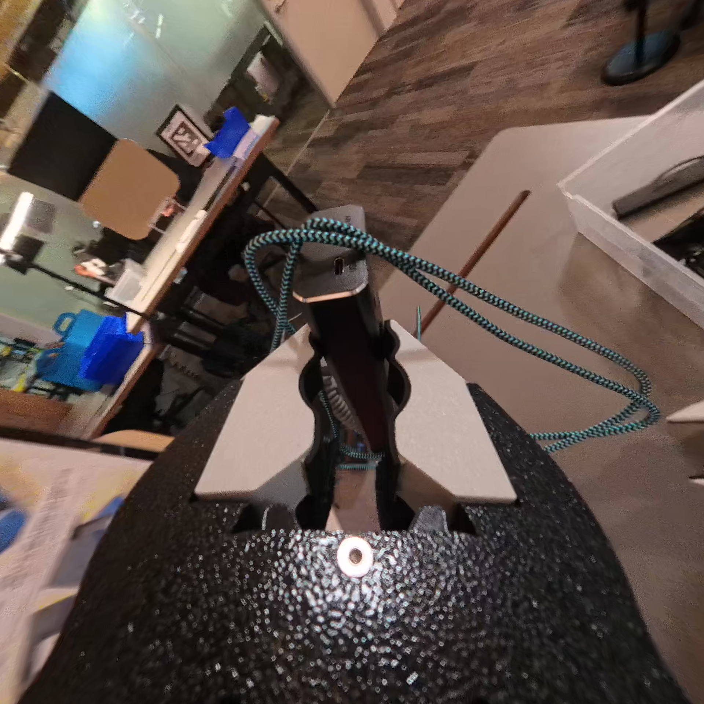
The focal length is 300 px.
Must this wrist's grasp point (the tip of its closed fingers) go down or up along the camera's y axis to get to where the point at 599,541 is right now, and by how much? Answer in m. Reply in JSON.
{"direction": "down", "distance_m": 0.051}

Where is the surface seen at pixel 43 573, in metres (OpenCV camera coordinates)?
(-0.335, 0.240, 0.320)

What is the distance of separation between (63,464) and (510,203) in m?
0.80

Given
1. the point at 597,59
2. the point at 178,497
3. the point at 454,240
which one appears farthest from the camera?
the point at 597,59

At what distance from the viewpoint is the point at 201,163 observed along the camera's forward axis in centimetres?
207.6

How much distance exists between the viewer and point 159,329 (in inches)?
64.64

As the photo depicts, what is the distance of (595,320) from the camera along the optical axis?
41.2 cm

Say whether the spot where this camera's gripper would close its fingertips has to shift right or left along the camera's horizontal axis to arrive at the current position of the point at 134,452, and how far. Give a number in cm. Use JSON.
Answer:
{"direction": "left", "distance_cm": 28.4}

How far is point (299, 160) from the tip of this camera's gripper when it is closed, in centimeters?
403.6

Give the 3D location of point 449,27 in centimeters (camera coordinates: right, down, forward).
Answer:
(82.3, -273.2, 248.8)

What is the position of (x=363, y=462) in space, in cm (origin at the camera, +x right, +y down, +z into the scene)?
(1.9, 19.0, 50.6)

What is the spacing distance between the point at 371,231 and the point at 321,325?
2.11 metres

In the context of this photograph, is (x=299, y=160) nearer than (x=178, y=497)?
No

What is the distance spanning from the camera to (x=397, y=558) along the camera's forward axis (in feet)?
0.16

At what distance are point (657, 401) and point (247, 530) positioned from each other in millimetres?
469

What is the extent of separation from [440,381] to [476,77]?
279.1cm

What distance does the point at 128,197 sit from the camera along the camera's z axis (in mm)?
1200

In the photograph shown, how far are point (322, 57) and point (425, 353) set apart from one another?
174.44 inches

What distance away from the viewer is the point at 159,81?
2.66 m

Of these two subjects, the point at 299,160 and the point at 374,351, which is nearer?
the point at 374,351

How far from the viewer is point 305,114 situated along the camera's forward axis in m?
3.99

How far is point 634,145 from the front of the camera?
0.39m

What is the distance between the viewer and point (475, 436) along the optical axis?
0.08 metres

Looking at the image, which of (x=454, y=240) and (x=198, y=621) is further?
(x=454, y=240)

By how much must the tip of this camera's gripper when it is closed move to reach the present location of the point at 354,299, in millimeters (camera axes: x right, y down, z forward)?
(1, -2, -56)

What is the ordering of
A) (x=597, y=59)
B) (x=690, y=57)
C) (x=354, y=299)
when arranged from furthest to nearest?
(x=597, y=59), (x=690, y=57), (x=354, y=299)

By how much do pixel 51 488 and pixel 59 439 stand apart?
0.05 m
